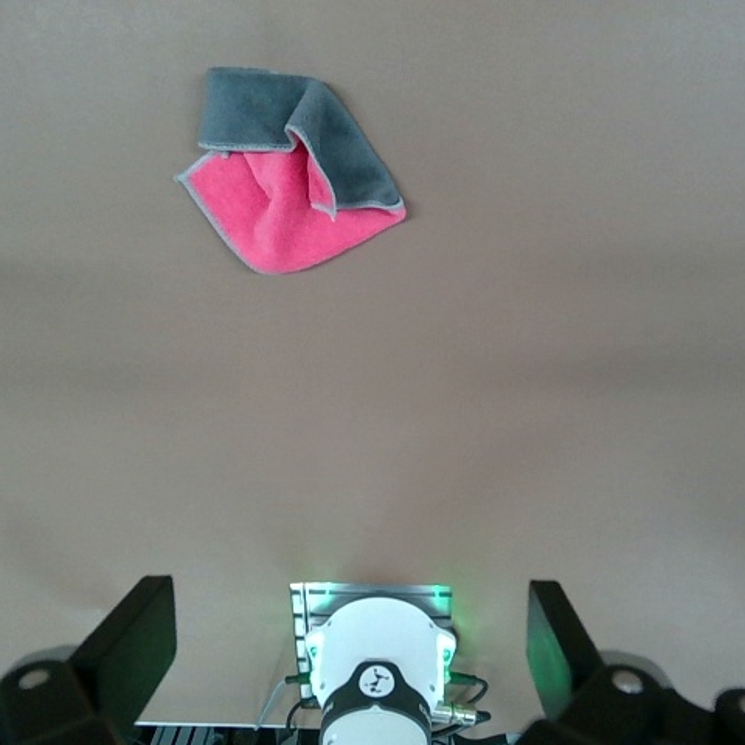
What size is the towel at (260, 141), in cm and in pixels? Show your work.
Real span ~ 17.8 cm
Endpoints: (213, 68), (335, 255)
Span in pixels = sqrt((335 - 213)**2 + (255 - 68)**2) = 223 px
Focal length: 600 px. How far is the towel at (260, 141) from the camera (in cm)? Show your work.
Depth = focal length * real span / span in pixels = 600 * 17.8 / 223 = 47.9 cm
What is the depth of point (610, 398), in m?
0.614
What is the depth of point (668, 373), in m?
0.602
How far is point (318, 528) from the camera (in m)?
0.692
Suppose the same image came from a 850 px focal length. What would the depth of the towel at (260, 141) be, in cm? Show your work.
Depth = focal length * real span / span in pixels = 850 * 17.8 / 223 = 67.8 cm
